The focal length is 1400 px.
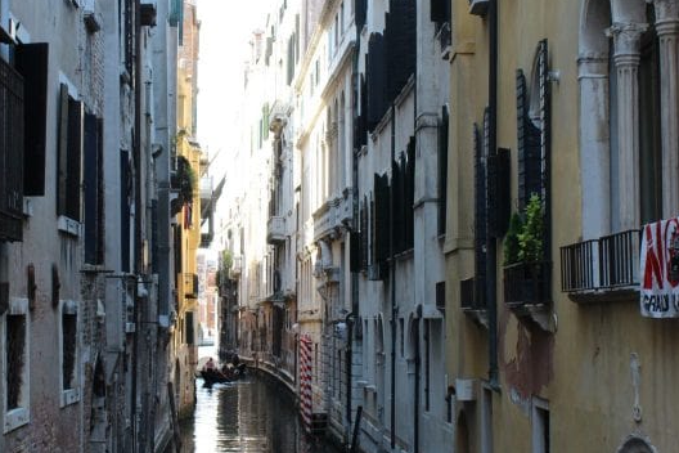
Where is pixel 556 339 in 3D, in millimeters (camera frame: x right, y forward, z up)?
(1707, 11167, -887)

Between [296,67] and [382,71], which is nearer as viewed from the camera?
[382,71]

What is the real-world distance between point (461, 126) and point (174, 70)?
19040 millimetres

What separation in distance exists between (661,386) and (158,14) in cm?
2171

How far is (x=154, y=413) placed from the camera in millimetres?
27758

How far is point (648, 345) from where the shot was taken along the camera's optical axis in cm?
859

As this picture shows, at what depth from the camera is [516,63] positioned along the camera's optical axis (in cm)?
1280

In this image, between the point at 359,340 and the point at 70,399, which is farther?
the point at 359,340

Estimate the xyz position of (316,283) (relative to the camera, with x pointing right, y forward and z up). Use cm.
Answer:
(-65, 4063, -165)

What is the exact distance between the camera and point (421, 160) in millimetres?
18692

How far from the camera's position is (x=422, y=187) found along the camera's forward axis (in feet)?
61.6

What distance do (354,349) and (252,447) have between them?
4.58 meters

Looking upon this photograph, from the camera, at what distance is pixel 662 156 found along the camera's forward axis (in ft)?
28.5

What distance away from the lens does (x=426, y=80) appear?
18.6m

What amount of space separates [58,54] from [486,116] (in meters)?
4.32

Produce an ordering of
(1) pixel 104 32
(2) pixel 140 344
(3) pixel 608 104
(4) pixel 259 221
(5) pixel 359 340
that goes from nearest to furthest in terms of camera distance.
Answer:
1. (3) pixel 608 104
2. (1) pixel 104 32
3. (2) pixel 140 344
4. (5) pixel 359 340
5. (4) pixel 259 221

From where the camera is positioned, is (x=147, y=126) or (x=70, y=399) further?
(x=147, y=126)

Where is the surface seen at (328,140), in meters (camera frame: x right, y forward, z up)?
(-0.30, 37.58, 2.29)

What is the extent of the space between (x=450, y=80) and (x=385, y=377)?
10.1m

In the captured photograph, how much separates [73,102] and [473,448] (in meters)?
6.02

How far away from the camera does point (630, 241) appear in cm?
888

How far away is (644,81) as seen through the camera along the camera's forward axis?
30.9ft

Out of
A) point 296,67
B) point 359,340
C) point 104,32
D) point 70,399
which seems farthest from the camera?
point 296,67
